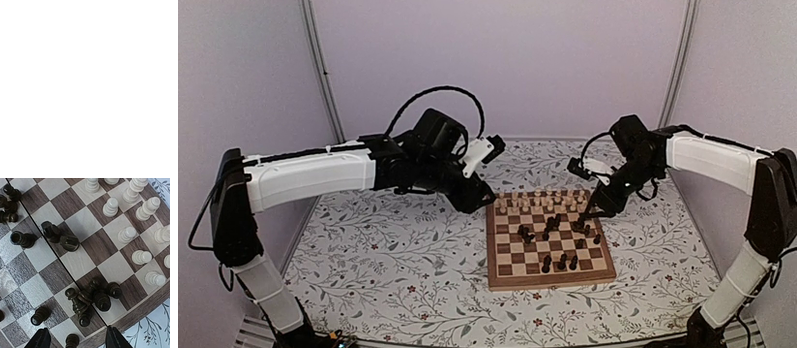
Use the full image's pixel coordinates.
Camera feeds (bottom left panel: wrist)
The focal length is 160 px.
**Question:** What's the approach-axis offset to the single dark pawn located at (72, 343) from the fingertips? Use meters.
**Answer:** Approx. 0.03 m.

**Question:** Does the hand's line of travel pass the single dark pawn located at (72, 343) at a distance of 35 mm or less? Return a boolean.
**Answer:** false

